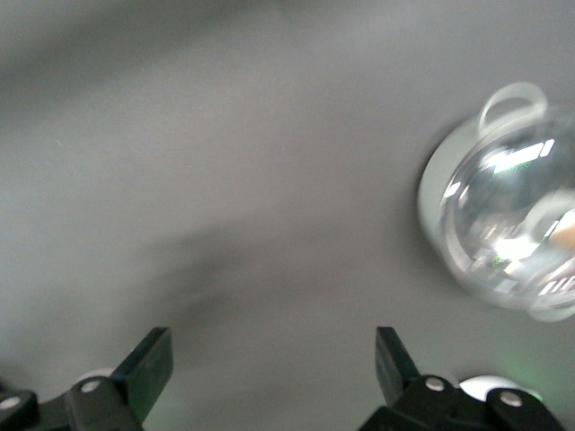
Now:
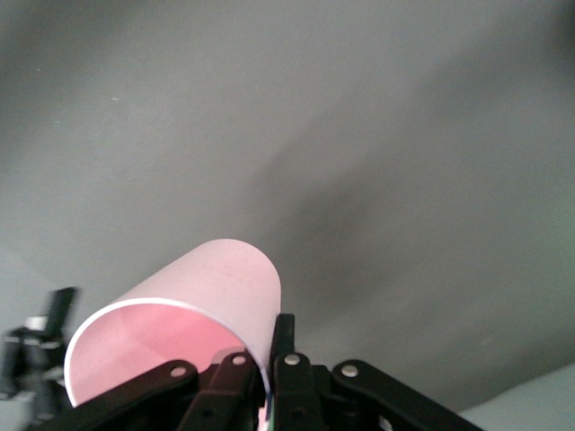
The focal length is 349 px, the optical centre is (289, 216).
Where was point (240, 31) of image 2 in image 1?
[163, 132]
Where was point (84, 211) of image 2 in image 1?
[2, 215]
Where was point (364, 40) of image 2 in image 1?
[252, 171]
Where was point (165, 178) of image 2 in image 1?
[77, 214]
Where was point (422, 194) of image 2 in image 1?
[275, 300]
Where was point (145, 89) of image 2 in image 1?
[82, 144]
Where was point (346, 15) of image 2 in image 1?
[242, 149]
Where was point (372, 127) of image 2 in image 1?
[245, 234]
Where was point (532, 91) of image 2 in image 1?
[370, 251]
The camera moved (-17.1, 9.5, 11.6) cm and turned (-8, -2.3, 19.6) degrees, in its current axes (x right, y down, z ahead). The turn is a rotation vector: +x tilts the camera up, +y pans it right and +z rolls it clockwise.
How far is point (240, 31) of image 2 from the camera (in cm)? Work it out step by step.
Match in image 1: (163, 132)
Lens distortion: small
Corrected for the turn = (163, 132) rotated by (8, 2.3, -19.6) degrees = (145, 128)
Shift in y = 128 − 31 = 97 px
Pixels from centre = 128 − 216 = -88 px
Depth = (focal length × move down − pixels from centre × move ahead) / shift = (349 × 9.5 − (-88) × 11.6) / 97 = (3315.5 − (-1020.8)) / 97 = 4336.3 / 97 = 44.7 cm
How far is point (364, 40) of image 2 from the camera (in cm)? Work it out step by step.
Match in image 1: (252, 171)
Lens distortion: small
Corrected for the turn = (252, 171) rotated by (8, 2.3, -19.6) degrees = (244, 135)
Shift in x = 244 − 364 = -120 px
Pixels from centre = 244 − 289 = -45 px
Depth = (focal length × move right − pixels from centre × move ahead) / shift = (349 × (-17.1) − (-45) × 11.6) / (-120) = (-5967.9 − (-522)) / (-120) = -5445.9 / (-120) = 45.4 cm
